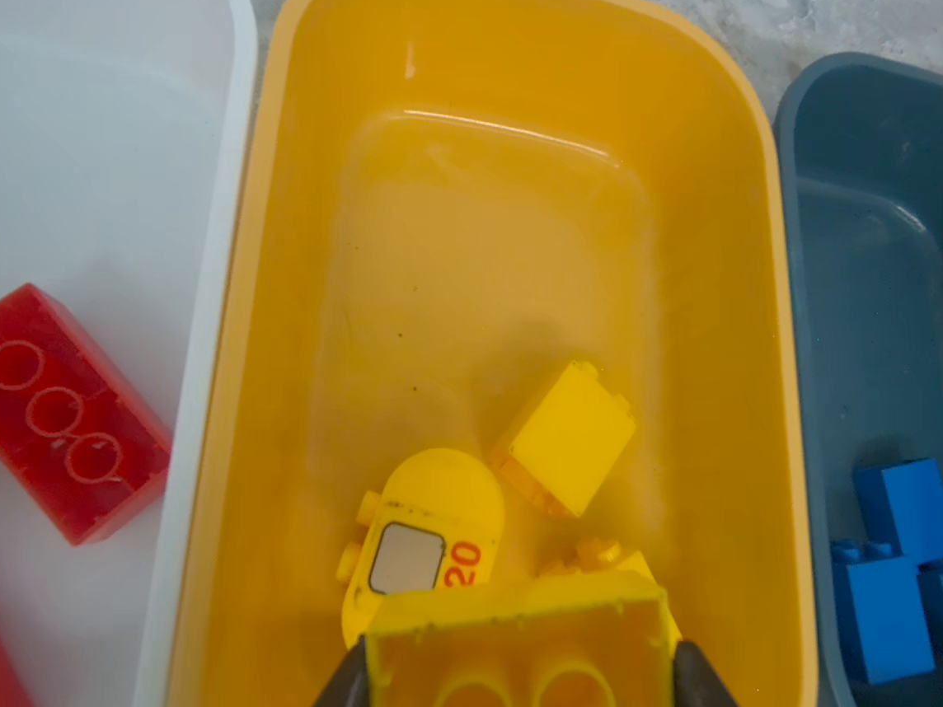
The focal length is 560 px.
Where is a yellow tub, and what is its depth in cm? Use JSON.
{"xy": [515, 202], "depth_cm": 23.1}
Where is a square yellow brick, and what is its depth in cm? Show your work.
Pixel: (554, 459)
Edge pixels: (529, 410), (612, 468)
Size in the image = √((612 - 529)² + (468 - 410)²) = 101 px
True size ≈ 3.3 cm
Distance from the camera = focal length · true size / size in the image = 560 · 3.3 / 101 = 18.3 cm
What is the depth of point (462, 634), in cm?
6.5
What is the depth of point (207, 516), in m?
0.123
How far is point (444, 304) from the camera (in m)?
0.215
